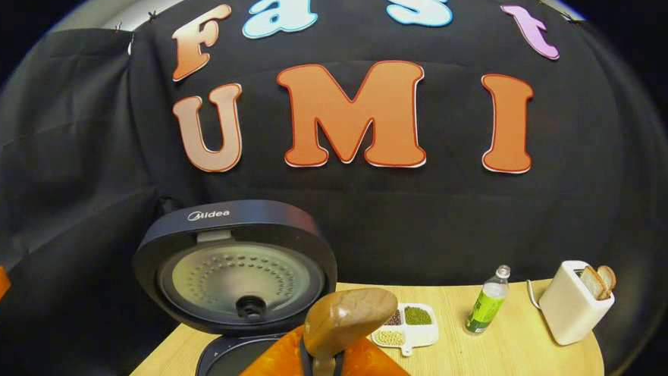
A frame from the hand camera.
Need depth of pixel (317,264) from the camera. The camera is 22.4 centimeters from pixel (317,264).
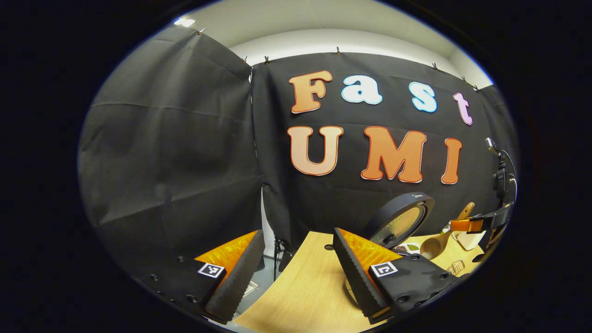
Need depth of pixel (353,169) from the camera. The camera is 75.0 centimeters from pixel (353,169).
